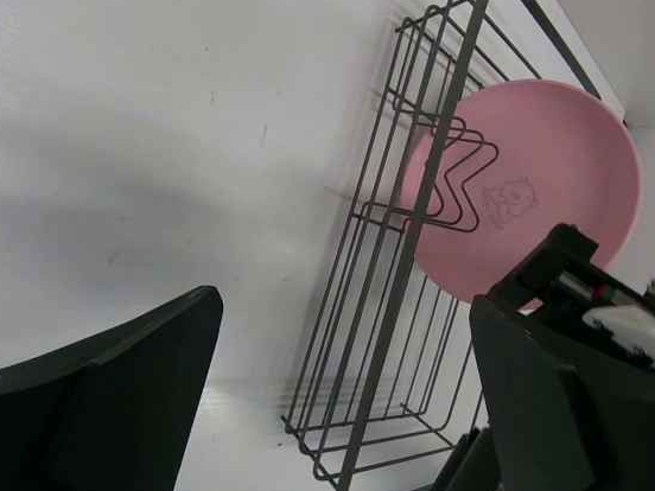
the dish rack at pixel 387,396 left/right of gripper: right
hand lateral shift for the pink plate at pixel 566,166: 17 cm right
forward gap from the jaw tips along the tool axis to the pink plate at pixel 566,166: 22 cm
